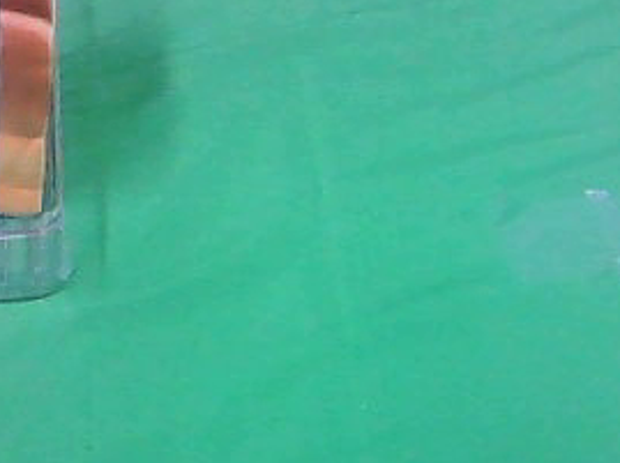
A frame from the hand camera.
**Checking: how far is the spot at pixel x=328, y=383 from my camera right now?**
421 mm from the camera.

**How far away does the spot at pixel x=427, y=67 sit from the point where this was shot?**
Maybe 550 mm.

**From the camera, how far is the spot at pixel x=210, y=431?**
The camera is 404 mm from the spot at pixel x=210, y=431.

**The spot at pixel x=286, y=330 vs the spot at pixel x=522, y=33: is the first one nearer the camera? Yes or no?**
yes

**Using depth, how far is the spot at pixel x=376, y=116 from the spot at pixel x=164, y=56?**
Roughly 105 mm in a straight line.

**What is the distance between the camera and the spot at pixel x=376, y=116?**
524 mm, roughly.

